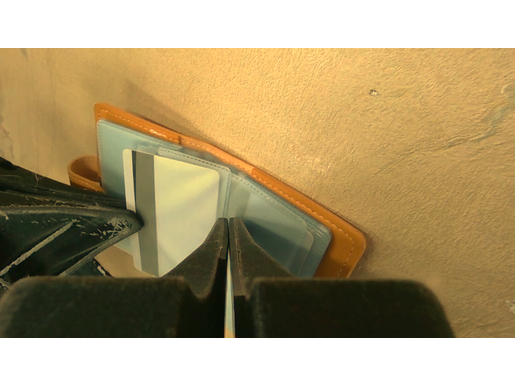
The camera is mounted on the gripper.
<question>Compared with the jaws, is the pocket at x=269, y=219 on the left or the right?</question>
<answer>right</answer>
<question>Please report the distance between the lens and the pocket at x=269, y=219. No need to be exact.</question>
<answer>0.14 metres</answer>
